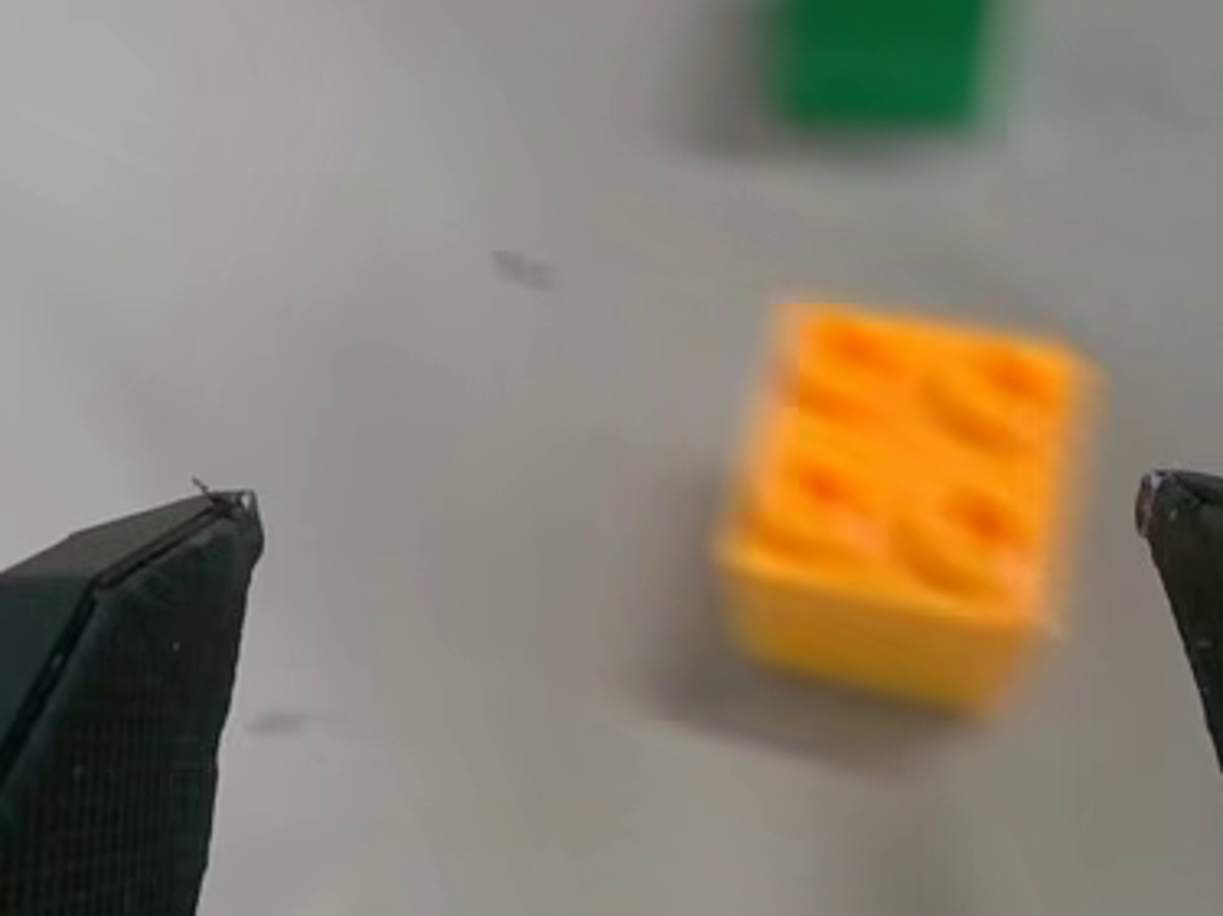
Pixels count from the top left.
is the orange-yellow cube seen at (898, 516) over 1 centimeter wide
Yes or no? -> yes
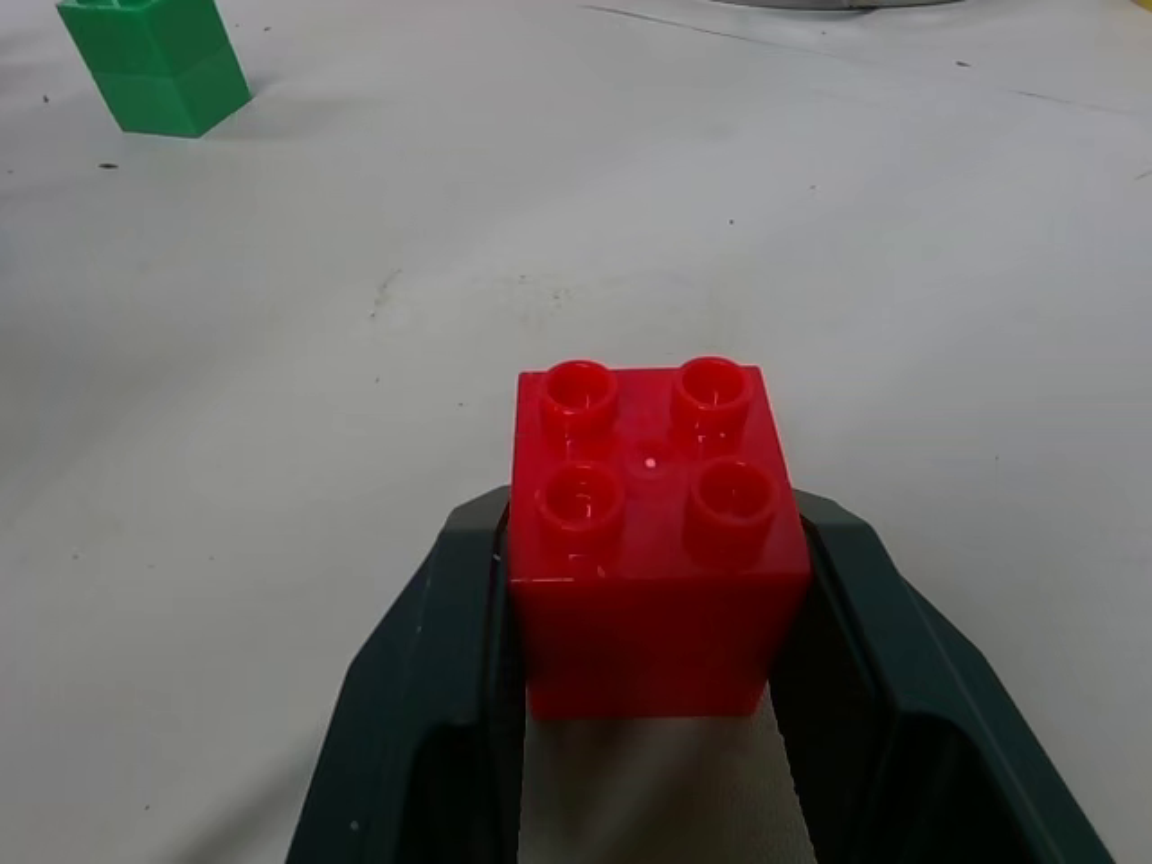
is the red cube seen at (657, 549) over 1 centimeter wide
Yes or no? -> yes
